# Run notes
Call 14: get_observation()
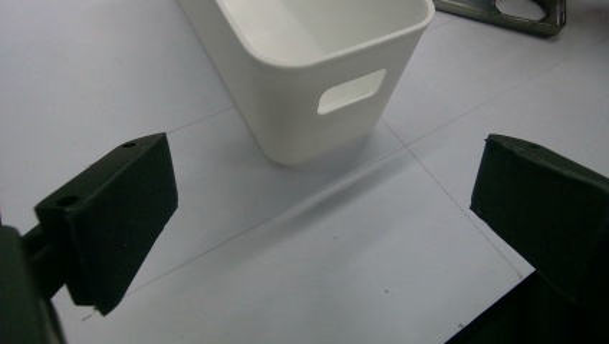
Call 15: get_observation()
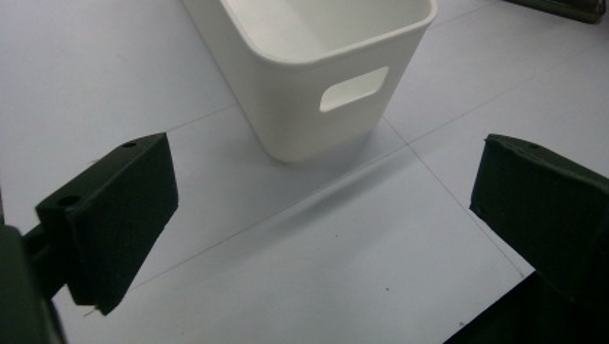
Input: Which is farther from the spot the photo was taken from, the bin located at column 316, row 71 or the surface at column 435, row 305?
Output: The surface at column 435, row 305.
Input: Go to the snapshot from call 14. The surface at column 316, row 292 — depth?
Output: ~6.8in.
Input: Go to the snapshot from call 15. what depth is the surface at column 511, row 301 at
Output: ~6.9in.
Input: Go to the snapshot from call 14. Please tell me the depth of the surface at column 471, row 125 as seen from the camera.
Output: ~9.4in.
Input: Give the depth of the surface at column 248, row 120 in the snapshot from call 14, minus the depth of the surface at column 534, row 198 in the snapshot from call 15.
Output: 5.6in.
